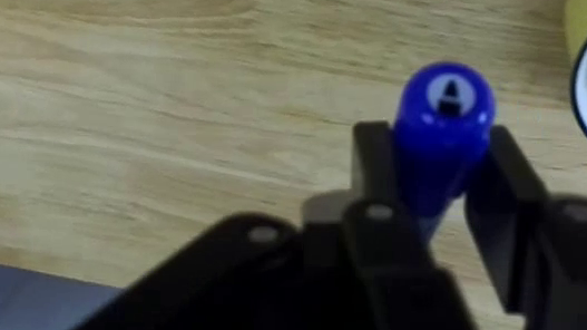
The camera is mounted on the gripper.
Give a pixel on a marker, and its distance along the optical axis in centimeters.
x=444, y=122, 14.8 centimetres
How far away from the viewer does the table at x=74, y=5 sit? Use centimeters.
The table at x=74, y=5 sits about 49.3 centimetres away.
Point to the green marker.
This photo doesn't show any green marker.
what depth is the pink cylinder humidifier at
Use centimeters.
I can't find the pink cylinder humidifier in this picture.
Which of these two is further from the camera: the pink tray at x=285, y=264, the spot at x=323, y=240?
I can't see the pink tray here.
